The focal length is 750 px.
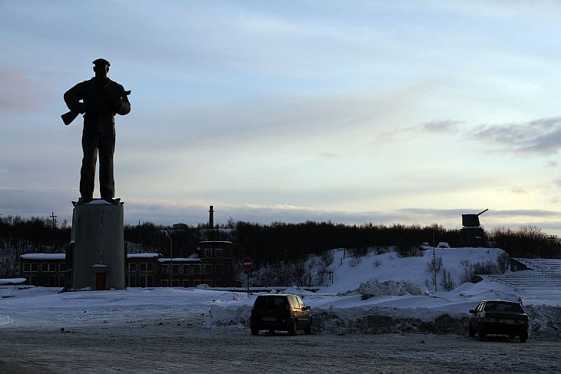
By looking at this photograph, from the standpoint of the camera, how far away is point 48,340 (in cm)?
2164

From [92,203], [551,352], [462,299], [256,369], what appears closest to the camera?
[256,369]

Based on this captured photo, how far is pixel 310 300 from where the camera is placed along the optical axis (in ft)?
157

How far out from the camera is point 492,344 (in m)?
22.4

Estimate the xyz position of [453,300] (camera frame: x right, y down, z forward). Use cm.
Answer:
(775, 509, 3347)

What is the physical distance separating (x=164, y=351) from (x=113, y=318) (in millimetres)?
19222

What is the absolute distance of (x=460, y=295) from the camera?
46781mm

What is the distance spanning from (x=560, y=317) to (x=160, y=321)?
671 inches

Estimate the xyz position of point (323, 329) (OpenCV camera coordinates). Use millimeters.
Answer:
(1643, 5380, 28312)

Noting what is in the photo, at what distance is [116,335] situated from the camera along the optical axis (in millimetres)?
24422

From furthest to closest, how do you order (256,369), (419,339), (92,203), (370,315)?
(92,203) > (370,315) > (419,339) > (256,369)

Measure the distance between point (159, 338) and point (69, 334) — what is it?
3.59 m

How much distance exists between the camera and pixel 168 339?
22.5 meters

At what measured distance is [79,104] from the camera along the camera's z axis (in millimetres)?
60312

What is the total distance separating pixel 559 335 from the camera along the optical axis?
88.2 ft

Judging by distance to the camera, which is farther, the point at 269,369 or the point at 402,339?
the point at 402,339

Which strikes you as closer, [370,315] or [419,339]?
[419,339]

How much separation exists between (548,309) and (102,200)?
40.4 m

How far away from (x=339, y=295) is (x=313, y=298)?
4456 mm

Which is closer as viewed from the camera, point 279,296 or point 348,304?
point 279,296

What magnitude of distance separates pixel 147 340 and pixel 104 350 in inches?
159

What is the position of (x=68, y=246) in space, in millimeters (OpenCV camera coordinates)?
(-17473, 4947, 61750)

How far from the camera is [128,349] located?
18.7 m
